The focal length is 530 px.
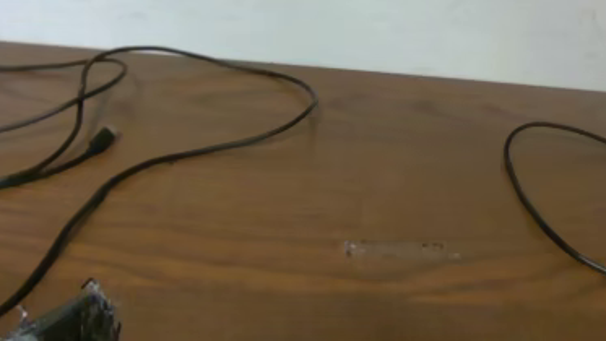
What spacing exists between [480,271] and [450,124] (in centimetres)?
20.7

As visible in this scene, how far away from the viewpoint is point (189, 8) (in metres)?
0.588

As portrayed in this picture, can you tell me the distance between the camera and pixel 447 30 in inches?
22.46

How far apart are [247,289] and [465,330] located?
132mm

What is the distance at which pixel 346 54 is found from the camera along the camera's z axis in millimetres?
596

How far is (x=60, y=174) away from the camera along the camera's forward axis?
16.60 inches

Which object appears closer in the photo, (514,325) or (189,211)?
(514,325)

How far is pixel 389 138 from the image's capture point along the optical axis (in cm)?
48.4

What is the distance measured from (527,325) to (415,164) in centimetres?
17.9

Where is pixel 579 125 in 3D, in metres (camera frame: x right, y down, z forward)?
(0.289, -0.046, 0.520)

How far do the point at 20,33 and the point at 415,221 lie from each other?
1.638 feet

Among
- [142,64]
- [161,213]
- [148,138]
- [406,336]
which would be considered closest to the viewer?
[406,336]

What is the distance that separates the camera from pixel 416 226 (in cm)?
38.1

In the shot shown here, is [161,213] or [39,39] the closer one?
[161,213]

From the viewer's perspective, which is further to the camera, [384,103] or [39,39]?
[39,39]

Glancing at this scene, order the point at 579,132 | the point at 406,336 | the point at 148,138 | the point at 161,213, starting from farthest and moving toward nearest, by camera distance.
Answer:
the point at 579,132 > the point at 148,138 > the point at 161,213 > the point at 406,336

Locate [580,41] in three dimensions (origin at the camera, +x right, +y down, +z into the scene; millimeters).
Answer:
(317, -147, 563)

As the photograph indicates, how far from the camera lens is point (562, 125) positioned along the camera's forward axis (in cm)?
51.7

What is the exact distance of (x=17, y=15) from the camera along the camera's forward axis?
0.612m

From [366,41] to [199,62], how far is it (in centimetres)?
19.1

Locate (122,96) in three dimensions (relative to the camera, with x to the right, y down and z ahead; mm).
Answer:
(-173, -72, 533)

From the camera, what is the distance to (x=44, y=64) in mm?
584

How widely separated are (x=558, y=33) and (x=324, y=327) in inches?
17.63
